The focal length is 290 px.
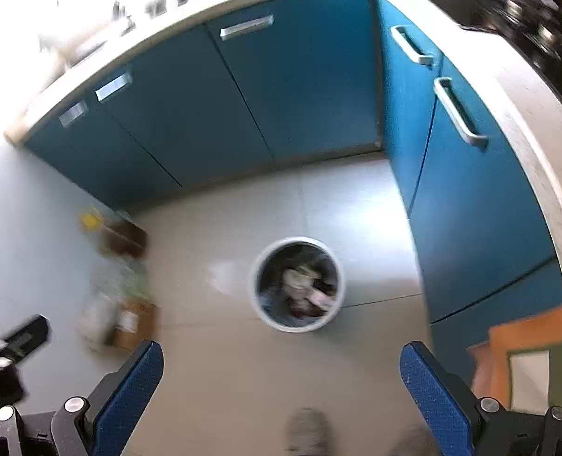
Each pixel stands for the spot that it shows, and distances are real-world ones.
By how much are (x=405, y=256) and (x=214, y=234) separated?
74.6 centimetres

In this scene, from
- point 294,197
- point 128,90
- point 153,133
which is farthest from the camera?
point 294,197

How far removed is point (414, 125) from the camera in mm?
615

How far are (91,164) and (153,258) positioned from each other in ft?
1.673

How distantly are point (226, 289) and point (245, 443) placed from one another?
1.917 feet

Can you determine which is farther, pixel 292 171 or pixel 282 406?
pixel 292 171

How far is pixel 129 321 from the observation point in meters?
0.985

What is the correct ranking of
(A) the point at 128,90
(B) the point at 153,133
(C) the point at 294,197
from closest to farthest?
1. (A) the point at 128,90
2. (B) the point at 153,133
3. (C) the point at 294,197

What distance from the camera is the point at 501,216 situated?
30.9cm

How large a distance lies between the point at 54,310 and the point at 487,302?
126.8 cm

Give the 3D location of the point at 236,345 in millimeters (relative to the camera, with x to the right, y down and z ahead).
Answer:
(-162, 417, 983)

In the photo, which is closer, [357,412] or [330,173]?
[357,412]

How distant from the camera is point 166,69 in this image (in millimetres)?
681

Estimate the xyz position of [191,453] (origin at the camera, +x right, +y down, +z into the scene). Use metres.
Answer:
(-0.354, 0.856, 0.845)

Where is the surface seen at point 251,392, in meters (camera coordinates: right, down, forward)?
(-0.106, 0.566, 0.900)

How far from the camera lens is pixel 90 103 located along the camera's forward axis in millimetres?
711

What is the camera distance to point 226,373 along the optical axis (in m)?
0.950

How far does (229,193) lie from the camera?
4.113ft

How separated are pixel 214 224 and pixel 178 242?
18.4 centimetres

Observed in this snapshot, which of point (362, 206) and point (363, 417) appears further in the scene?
point (362, 206)

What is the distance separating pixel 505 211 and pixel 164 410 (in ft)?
4.084

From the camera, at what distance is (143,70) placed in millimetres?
665

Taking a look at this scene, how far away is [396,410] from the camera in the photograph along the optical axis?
0.754 m
